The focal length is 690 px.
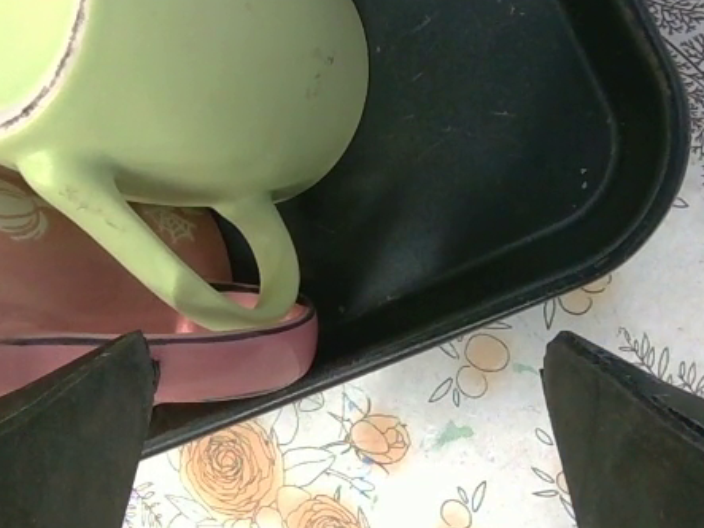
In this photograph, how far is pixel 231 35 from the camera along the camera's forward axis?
0.474 feet

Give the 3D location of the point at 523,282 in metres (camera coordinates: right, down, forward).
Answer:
(0.044, 0.005, 0.175)

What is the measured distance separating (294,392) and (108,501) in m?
0.077

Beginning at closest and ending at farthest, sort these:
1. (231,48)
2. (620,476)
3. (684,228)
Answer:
(620,476), (231,48), (684,228)

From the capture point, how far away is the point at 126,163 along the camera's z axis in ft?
0.461

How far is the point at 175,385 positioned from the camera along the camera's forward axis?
0.516 feet

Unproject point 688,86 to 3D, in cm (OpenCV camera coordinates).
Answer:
(8.6, -4.5, 17.5)

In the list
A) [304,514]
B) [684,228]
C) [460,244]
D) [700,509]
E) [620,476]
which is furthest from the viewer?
[304,514]

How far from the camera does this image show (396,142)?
0.668 ft

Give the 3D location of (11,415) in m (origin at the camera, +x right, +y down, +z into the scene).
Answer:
(-0.047, 0.021, 0.095)

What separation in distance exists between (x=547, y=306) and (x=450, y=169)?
1.87 inches

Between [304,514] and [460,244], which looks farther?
[304,514]

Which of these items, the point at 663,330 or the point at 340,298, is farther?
the point at 340,298

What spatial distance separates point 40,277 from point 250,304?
0.186ft

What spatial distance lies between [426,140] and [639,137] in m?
0.058

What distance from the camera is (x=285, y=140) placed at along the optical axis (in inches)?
6.80

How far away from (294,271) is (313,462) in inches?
2.71

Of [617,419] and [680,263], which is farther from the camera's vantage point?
[680,263]

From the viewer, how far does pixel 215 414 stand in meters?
0.209

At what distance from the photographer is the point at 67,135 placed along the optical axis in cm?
12.8

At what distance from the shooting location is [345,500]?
0.221m

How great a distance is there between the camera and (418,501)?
0.694 feet

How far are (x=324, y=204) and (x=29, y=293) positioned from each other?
0.311ft
